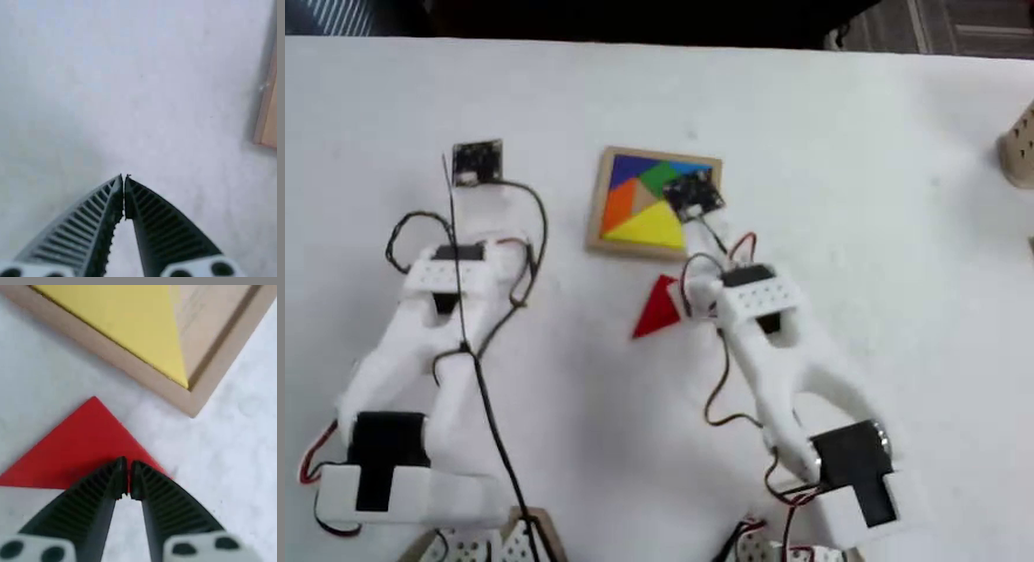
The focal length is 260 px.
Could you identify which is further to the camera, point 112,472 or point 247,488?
point 247,488

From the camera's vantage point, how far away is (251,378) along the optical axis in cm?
13.9

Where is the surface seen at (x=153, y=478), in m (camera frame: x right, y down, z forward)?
(0.006, 0.023, 0.111)

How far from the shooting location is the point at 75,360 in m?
0.137

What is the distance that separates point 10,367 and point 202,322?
0.336 ft

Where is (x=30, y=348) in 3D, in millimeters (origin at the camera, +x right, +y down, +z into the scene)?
(-56, -39, 135)

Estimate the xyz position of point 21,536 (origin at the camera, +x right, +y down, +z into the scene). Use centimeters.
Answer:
(-3.5, 3.4, 7.8)

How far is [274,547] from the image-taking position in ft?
0.473

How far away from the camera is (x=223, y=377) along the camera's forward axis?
13.9 centimetres

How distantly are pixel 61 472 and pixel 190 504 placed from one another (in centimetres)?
7.4

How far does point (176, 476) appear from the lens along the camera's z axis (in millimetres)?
140

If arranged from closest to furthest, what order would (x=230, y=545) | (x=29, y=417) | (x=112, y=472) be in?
(x=230, y=545) < (x=112, y=472) < (x=29, y=417)

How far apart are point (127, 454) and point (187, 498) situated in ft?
0.162

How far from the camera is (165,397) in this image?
138 millimetres

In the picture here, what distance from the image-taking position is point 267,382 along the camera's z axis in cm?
14.0

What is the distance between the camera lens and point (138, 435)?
0.139m

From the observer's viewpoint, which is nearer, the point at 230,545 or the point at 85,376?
the point at 230,545

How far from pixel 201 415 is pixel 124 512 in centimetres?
6.7

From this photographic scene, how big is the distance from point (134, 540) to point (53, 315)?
12.6cm

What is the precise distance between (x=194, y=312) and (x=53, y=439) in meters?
0.100

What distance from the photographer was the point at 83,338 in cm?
13.6

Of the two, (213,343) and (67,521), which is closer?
(67,521)

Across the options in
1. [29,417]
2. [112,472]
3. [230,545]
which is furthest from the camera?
[29,417]
